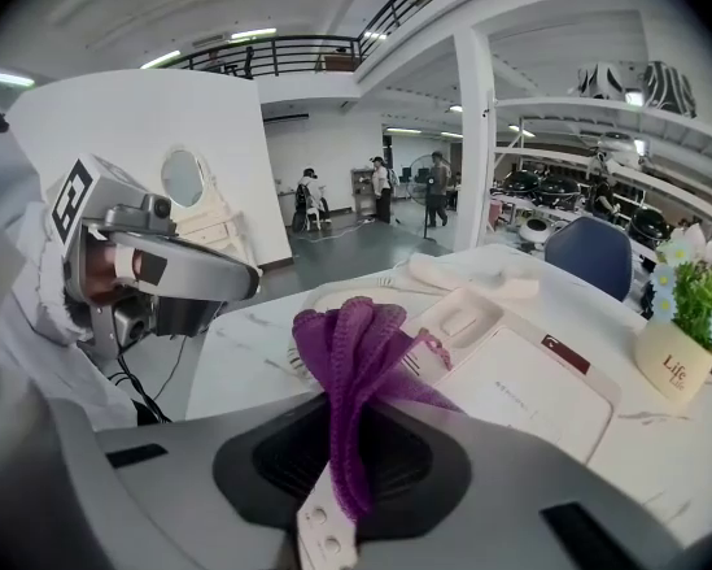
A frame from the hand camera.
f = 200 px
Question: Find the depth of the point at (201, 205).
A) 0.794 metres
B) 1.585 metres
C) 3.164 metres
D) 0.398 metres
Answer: B

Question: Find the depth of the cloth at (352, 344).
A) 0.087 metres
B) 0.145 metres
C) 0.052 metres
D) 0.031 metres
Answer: A

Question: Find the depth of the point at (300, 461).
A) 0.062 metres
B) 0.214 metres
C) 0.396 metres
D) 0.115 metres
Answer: A

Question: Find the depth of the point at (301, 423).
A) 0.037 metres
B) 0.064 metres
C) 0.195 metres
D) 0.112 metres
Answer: B

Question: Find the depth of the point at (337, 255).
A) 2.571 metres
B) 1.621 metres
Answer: A

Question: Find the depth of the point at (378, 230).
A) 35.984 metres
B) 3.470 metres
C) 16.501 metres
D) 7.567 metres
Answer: B

